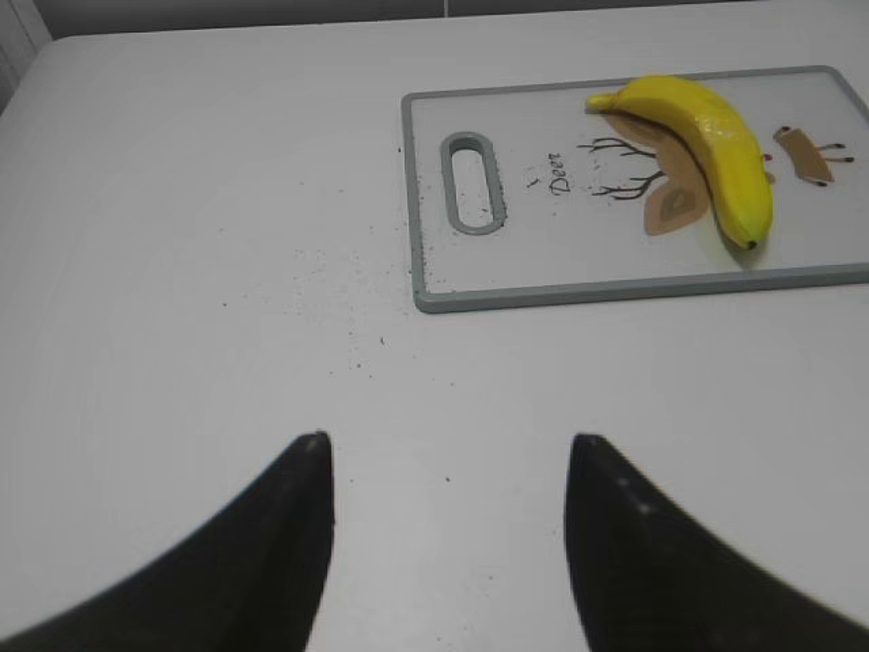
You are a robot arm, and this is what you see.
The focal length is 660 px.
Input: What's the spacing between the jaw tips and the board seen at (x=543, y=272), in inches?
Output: 12.4
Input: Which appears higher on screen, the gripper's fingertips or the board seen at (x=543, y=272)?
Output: the board seen at (x=543, y=272)
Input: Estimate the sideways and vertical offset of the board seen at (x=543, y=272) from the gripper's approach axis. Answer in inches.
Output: right: 2.5; down: 2.2
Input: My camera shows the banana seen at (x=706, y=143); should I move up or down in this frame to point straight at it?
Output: up
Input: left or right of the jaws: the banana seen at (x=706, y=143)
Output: right
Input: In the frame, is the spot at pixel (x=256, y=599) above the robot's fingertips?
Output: no
